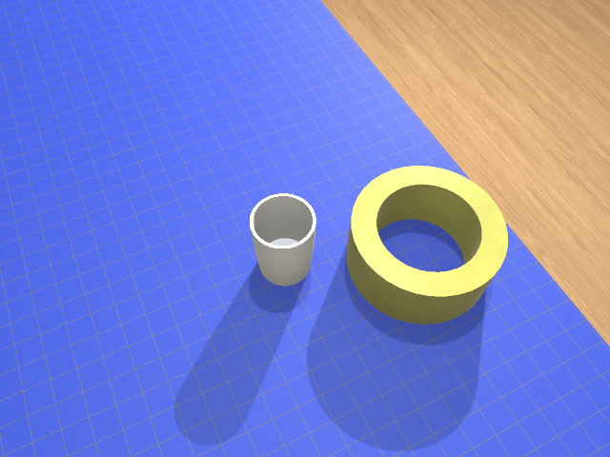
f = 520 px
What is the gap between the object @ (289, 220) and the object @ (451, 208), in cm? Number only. 3
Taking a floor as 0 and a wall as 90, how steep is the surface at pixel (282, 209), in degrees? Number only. 89
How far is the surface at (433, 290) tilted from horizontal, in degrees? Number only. 1
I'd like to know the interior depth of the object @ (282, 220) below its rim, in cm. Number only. 5
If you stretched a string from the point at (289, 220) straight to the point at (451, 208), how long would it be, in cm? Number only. 13
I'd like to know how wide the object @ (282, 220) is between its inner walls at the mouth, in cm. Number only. 4
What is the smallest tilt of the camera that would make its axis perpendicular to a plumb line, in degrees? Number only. 57
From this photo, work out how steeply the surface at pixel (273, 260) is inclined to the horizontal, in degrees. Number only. 88
